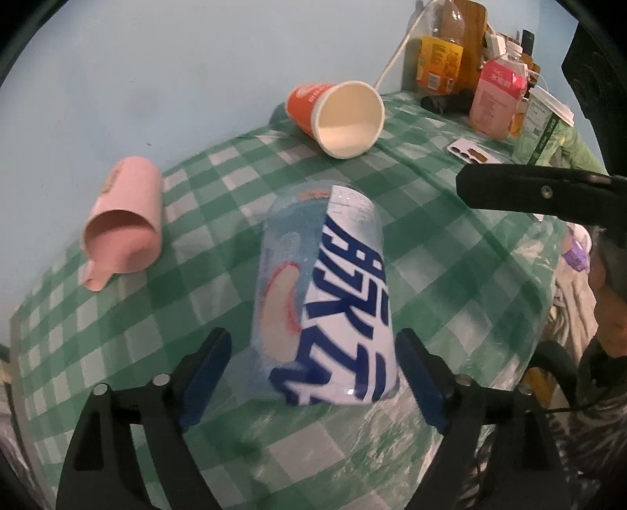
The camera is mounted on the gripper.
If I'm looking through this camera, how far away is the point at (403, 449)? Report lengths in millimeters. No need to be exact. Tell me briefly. 106 millimeters.
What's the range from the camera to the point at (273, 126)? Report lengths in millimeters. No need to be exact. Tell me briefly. Somewhere near 292 millimeters.
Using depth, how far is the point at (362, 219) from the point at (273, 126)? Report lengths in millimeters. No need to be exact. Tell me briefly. Estimated: 258 millimeters.
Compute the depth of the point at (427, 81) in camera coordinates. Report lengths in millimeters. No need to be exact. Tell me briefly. It's roughly 326 millimeters from the lens.
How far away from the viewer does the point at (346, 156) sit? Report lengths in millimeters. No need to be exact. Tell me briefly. 238 millimeters from the camera.
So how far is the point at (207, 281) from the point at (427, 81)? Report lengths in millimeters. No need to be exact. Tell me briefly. Estimated: 502 millimeters.
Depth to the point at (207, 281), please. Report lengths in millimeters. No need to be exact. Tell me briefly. The camera is 170 millimeters from the point at (207, 281).
